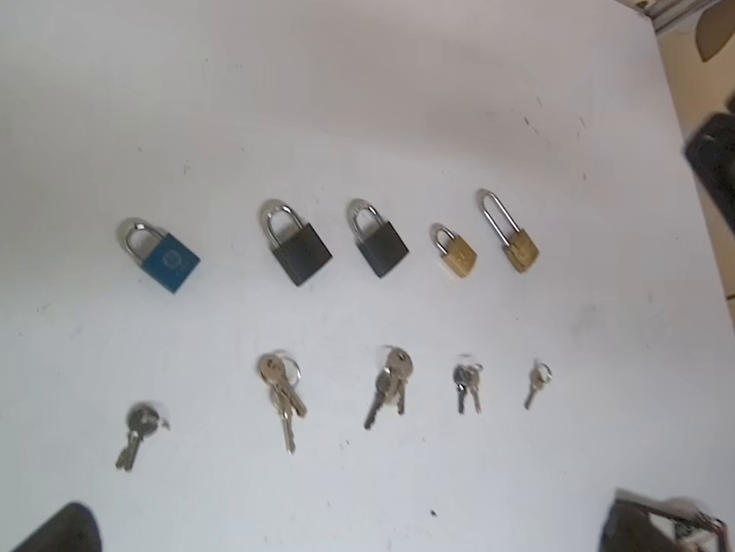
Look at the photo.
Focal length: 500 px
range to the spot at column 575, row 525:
42 cm
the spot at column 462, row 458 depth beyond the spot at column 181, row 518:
11 cm
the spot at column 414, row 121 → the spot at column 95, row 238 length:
27 cm
